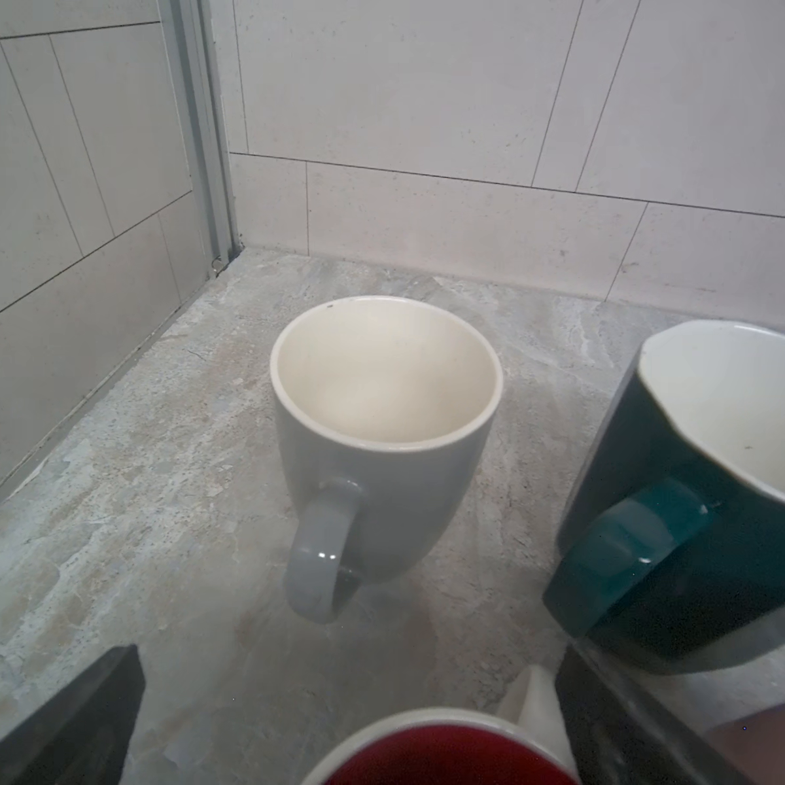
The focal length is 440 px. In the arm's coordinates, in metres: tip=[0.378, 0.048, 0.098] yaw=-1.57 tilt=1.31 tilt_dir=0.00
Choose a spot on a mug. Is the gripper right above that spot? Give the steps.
Mug: at (731, 554)
Where the gripper would land: (337, 781)
Error right in the image ≈ 0.103 m
Error up in the image ≈ 0.027 m
Image right, in the arm's axes = (cos(yaw), sin(yaw)) = (cos(-1.57), sin(-1.57)) = (0.001, -1.000)
Image up, in the arm's axes = (-sin(yaw), cos(yaw)) = (1.000, 0.001)
Move = error right × image right + error up × image up = 0.103 × (0.001, -1.000) + 0.027 × (1.000, 0.001) = (0.027, -0.103) m
Goal = tip + move = (0.378, 0.048) + (0.027, -0.103) = (0.405, -0.055) m
Length of the move = √(0.027² + (-0.103)²) = 0.106 m
Lined up (within 0.02 m)? 0.106 ≥ 0.02, so no
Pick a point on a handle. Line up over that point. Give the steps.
Handle: at (322, 584)
Where the gripper would land: (337, 781)
Error right in the image ≈ -0.005 m
Error up in the image ≈ 0.024 m
Image right, in the arm's axes = (cos(yaw), sin(yaw)) = (cos(-1.57), sin(-1.57)) = (0.001, -1.000)
Image up, in the arm's axes = (-sin(yaw), cos(yaw)) = (1.000, 0.001)
Move = error right × image right + error up × image up = -0.005 × (0.001, -1.000) + 0.024 × (1.000, 0.001) = (0.024, 0.005) m
Goal = tip + move = (0.378, 0.048) + (0.024, 0.005) = (0.402, 0.053) m
Length of the move = √(0.024² + 0.005²) = 0.025 m
Lined up to begin with (within 0.02 m)? 0.025 ≥ 0.02, so no
